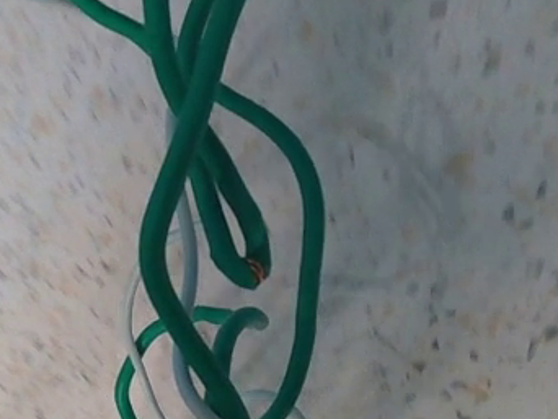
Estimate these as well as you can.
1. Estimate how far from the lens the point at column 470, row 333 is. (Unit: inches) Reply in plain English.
In this image, the depth of the point at column 470, row 333 is roughly 5.2 in.
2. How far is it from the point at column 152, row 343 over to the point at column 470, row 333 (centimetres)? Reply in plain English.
From the point at column 152, row 343 to the point at column 470, row 333 it is 7.9 cm.
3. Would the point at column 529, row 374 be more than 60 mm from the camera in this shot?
yes
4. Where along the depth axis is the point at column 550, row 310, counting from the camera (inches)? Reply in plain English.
The camera is separated from the point at column 550, row 310 by 4.9 in.
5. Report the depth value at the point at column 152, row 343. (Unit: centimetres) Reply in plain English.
The distance between the lens and the point at column 152, row 343 is 16.3 cm.
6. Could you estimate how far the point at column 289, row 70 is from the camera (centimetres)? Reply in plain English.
In camera coordinates, the point at column 289, row 70 has a depth of 14.8 cm.
